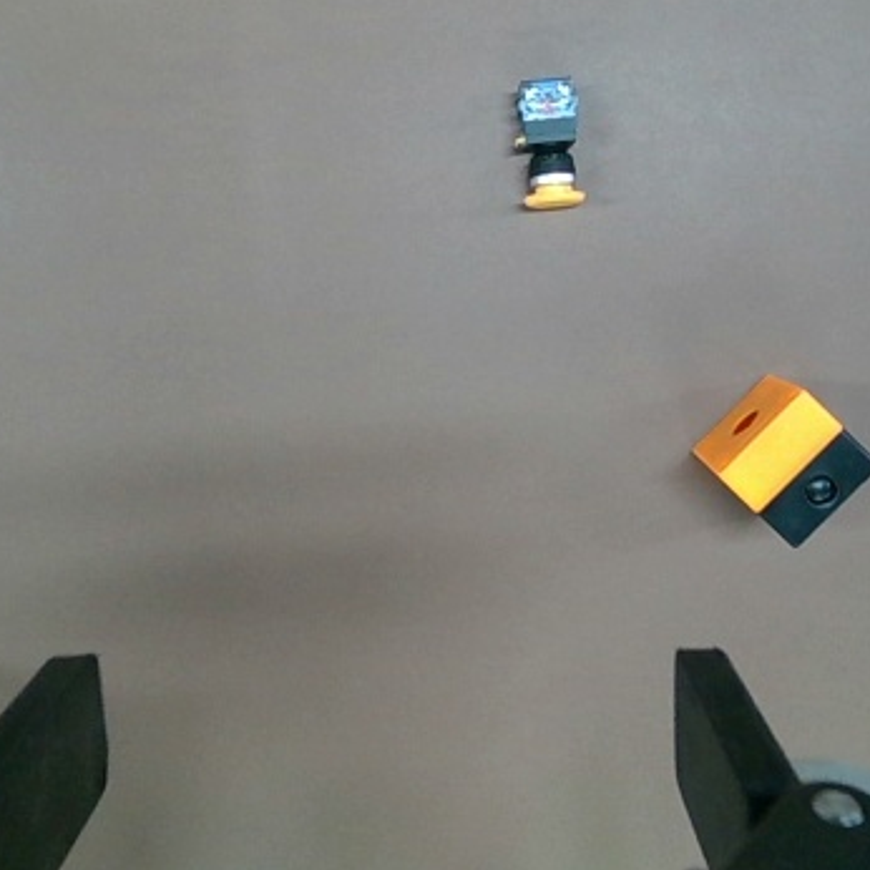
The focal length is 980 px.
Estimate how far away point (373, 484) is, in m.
0.650
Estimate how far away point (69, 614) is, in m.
0.662
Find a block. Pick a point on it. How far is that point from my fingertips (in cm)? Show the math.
Where the fingertips would meet: at (389, 670), depth ≈ 16.4 cm
Block: at (785, 456), depth ≈ 56.6 cm
Ahead = object depth - fingertip depth = 56.6 - 16.4 = 40.2 cm
Right of the fingertips ≈ 20.4 cm
Down from the fingertips ≈ 2.2 cm
Distance = √(ahead² + right² + down²) = √(40.2² + 20.4² + 2.2²) = 45.1 cm
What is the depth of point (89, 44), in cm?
63.5
